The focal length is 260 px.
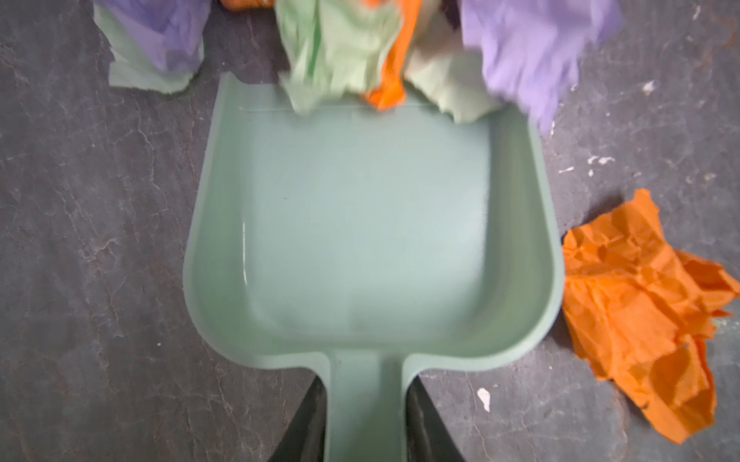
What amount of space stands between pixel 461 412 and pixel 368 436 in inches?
3.73

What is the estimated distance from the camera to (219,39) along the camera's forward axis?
0.449 feet

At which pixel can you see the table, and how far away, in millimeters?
(101, 239), 142 millimeters

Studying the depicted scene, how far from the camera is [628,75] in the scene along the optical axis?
0.128 metres

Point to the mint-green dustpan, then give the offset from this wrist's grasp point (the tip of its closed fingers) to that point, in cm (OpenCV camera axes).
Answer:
(361,224), offset (-0.2, -5.5, 3.3)

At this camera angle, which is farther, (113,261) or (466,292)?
(113,261)

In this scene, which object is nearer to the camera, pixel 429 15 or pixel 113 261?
pixel 429 15

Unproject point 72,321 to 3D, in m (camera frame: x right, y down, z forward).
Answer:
(-0.164, 0.045, 0.143)

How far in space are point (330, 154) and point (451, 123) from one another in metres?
0.062

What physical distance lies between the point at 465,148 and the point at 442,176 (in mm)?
17

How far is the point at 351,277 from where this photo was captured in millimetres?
123

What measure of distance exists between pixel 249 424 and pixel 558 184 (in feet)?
0.657

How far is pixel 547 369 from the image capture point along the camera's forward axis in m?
0.132

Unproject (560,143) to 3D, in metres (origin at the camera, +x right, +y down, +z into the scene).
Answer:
(0.097, -0.043, 0.130)

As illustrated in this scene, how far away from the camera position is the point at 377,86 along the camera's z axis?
0.110 metres

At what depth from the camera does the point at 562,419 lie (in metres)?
0.132

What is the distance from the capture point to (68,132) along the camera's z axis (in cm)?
14.2

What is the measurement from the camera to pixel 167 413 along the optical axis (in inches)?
5.57
